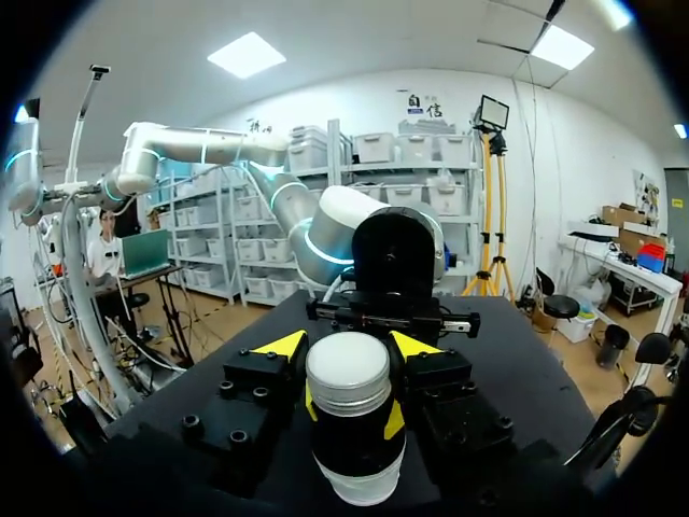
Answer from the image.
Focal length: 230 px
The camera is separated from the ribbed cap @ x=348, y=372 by 0.09 meters.
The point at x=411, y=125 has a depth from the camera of 1.97 meters.
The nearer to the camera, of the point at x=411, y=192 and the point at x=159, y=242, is the point at x=159, y=242.
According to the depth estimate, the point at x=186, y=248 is 2.42 meters from the camera.
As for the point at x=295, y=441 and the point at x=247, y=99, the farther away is the point at x=247, y=99.
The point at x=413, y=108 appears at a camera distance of 1.92 meters.
